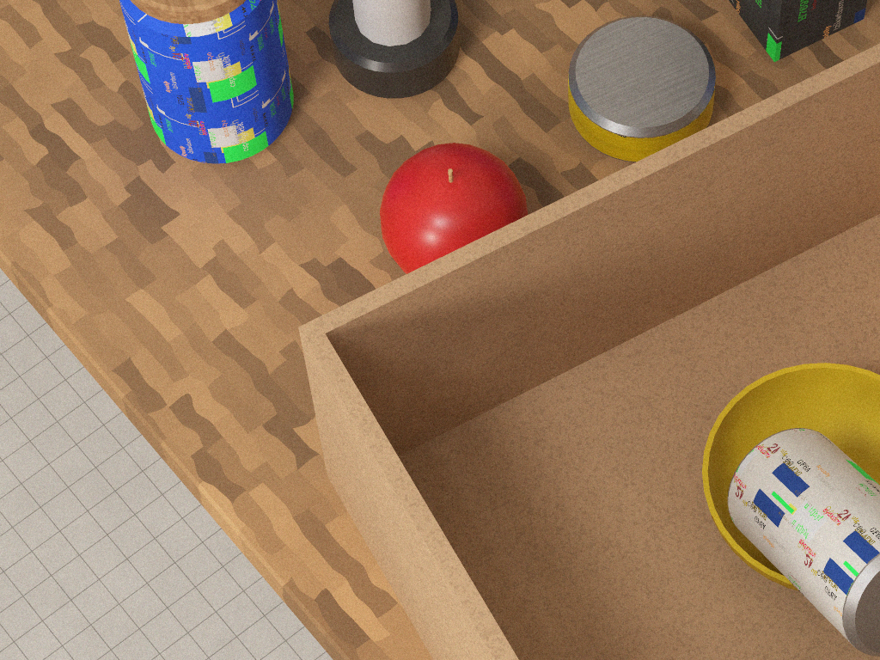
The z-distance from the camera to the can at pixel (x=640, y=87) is 1.45 metres.
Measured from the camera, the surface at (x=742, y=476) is 1.29 metres away.
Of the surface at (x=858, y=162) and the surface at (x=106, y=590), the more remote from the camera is the surface at (x=106, y=590).
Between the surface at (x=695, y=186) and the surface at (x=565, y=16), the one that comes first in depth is the surface at (x=695, y=186).
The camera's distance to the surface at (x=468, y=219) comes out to 1.37 metres.
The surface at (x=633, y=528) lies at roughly 1.35 metres from the camera.
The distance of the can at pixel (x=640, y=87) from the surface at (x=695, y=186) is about 0.17 metres.
